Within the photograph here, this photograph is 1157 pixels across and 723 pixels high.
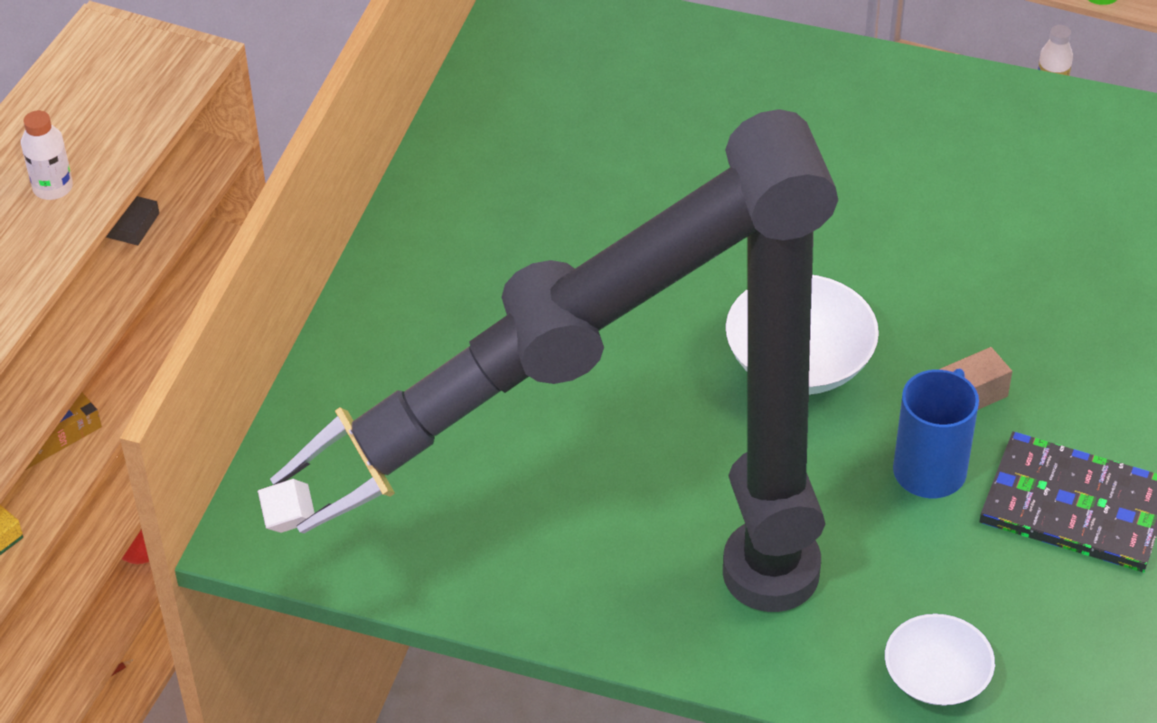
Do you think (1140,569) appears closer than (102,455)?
Yes

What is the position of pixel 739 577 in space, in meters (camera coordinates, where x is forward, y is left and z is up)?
(2.425, -0.159, -0.213)

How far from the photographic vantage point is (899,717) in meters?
2.356

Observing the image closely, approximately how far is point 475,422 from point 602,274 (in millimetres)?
537

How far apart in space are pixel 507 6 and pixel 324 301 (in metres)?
0.534

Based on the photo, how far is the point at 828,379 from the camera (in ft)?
8.644

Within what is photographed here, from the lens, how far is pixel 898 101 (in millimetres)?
2931

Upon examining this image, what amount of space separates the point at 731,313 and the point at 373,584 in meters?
0.490

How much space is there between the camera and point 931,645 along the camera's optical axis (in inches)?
94.62

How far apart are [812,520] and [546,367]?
353 mm

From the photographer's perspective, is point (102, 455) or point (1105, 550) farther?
point (102, 455)

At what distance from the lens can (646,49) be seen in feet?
9.842

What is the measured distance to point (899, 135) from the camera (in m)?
2.893

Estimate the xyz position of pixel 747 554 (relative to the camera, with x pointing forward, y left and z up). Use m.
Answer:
(2.428, -0.166, -0.191)

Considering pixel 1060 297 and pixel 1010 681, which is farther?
pixel 1060 297

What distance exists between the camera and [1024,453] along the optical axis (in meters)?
2.551

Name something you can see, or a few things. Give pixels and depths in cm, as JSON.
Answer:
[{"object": "book", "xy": [1074, 502], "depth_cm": 250.8}, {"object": "cube", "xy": [286, 505], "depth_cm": 219.2}]

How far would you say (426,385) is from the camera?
2.168m
